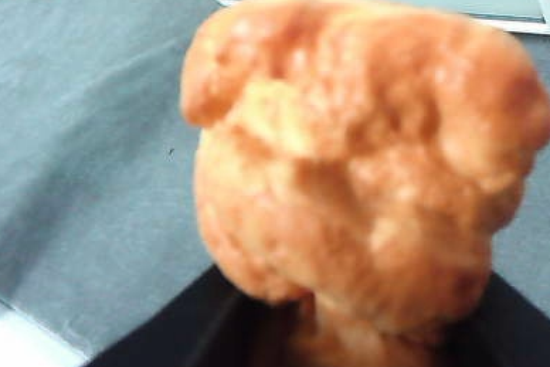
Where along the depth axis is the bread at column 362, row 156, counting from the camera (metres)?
0.078 metres
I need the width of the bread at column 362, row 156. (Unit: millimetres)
47 millimetres
